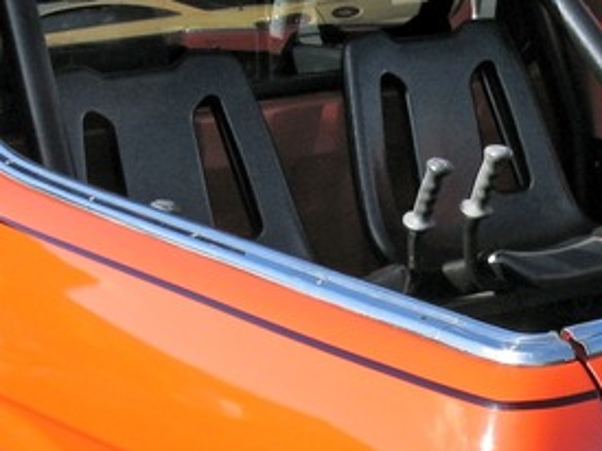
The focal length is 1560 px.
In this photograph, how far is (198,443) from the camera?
82.8 inches

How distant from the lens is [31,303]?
2464 millimetres

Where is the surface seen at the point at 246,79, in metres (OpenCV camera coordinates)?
(-0.12, -0.32, 3.47)

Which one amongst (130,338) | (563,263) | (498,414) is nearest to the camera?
(498,414)

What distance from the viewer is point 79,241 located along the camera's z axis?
7.95 feet

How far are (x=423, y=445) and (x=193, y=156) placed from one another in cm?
160

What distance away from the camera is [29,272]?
249 cm

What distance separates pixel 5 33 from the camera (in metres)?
3.17

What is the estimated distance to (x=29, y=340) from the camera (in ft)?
8.04

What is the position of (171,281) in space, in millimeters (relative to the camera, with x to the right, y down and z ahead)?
(-185, 80, 2242)

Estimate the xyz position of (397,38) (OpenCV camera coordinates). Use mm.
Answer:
(232, -450, 3753)

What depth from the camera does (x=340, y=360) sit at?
194 centimetres

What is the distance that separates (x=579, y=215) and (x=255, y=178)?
2.62ft

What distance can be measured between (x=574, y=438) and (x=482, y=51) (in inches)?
82.1

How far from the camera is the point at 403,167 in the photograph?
365 centimetres

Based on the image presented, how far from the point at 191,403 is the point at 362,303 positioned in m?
0.29

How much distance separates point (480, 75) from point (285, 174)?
0.56m

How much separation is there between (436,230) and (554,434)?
1.79 metres

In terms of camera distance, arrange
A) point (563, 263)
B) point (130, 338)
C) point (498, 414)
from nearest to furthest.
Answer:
point (498, 414), point (130, 338), point (563, 263)

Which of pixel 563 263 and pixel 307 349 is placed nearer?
pixel 307 349

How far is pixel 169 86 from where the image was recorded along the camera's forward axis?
3.36 m

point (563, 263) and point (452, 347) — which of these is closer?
point (452, 347)
